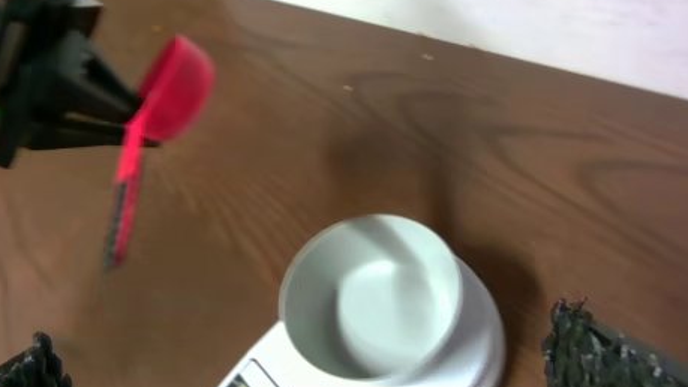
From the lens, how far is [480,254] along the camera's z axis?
15.97 inches

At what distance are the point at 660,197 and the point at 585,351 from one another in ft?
1.203

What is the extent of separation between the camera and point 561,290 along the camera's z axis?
36.9cm

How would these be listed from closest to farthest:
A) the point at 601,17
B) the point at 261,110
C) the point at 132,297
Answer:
the point at 601,17, the point at 132,297, the point at 261,110

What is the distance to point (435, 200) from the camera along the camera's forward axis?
453mm

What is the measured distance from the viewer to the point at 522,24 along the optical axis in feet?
1.644

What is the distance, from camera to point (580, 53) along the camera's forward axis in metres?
0.478

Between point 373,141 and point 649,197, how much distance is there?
0.246 meters

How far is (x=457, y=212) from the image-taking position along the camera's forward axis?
0.438 metres

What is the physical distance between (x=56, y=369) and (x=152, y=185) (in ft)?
1.803

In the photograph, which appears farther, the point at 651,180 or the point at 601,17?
the point at 601,17

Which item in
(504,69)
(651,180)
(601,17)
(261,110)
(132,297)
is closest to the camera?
(651,180)

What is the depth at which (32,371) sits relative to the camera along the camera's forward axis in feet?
0.268

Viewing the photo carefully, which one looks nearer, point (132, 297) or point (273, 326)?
point (273, 326)

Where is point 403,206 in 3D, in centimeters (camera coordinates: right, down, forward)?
(5.4, 1.2, 45.9)

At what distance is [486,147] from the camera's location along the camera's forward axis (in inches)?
18.66

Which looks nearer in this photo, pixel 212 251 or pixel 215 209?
pixel 212 251

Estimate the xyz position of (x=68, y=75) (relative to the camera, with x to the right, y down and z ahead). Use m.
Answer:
(-0.141, -0.060, 0.235)

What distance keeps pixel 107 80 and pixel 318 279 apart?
19.8 cm

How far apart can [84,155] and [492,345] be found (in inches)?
25.42

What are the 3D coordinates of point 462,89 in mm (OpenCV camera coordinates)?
(124, -111, 535)

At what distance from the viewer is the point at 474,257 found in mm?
406

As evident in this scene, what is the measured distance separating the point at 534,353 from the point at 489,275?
6.6 cm
